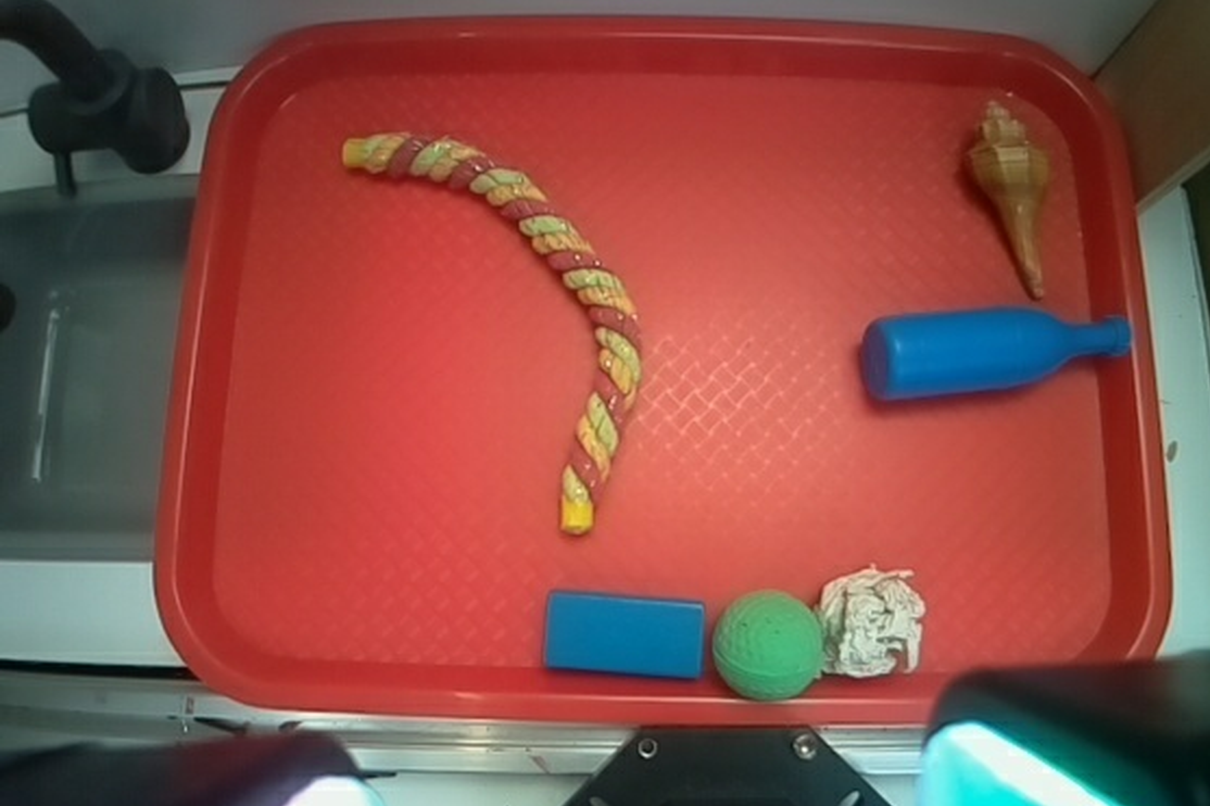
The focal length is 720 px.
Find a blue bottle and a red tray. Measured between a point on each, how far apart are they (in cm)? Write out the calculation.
Blue bottle: pixel (967, 357), depth ≈ 28.3 cm
Red tray: pixel (654, 46), depth ≈ 31.1 cm
Difference in the image plane ≈ 19.1 cm
Depth difference = 31.1 − 28.3 = 2.8 cm
Straight-line distance = √(difference in the image plane² + depth difference²) = √(19.1² + 2.8²) = 19.3 cm
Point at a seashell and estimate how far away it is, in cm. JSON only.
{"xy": [1015, 185], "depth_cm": 29.8}
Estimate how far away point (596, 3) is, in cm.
30.8
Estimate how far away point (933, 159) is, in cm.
31.8
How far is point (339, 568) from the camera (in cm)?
29.1
